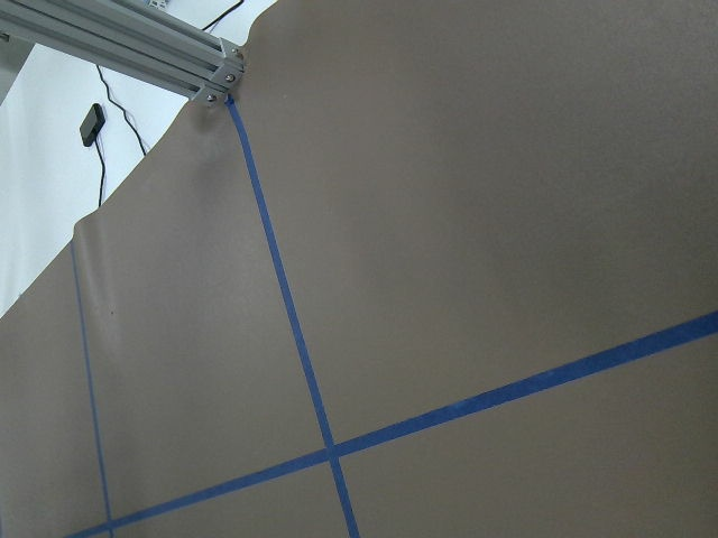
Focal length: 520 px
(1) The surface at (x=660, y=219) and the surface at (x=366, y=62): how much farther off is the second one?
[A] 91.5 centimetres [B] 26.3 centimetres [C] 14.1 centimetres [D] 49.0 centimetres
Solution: [C]
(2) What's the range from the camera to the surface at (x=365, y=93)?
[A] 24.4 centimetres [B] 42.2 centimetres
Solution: [B]
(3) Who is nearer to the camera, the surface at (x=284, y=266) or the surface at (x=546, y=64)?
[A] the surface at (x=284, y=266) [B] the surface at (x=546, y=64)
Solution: [B]
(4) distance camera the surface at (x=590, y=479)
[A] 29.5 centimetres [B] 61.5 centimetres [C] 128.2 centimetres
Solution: [A]
